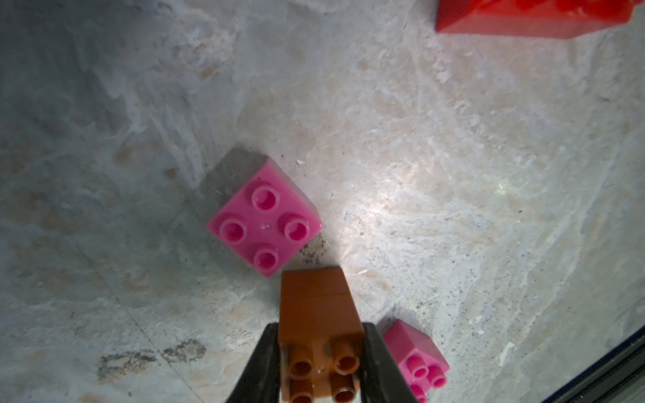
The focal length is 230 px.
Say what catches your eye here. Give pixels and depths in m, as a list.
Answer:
- orange lego brick (319, 314): 0.086 m

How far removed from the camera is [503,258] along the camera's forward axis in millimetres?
130

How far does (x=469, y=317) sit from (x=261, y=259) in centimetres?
13.7

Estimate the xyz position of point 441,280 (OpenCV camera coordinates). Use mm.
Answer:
(71, 41, 129)

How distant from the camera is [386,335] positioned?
0.443 feet

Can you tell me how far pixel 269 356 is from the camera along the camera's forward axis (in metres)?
0.075

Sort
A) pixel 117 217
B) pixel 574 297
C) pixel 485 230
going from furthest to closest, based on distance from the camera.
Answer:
pixel 574 297 → pixel 485 230 → pixel 117 217

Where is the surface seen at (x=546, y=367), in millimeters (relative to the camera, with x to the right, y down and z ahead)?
(175, 116, 172)

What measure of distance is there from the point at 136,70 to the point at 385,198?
0.354ft

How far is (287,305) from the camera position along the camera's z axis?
0.297 ft

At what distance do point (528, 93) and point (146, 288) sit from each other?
7.60 inches

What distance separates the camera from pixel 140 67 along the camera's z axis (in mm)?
79

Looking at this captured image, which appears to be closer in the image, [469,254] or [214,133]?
[214,133]

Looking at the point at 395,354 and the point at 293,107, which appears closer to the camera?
the point at 293,107

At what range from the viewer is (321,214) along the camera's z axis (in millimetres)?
106

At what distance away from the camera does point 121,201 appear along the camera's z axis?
92 millimetres

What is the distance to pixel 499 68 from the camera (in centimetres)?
9.5

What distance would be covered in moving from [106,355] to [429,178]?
0.601 ft
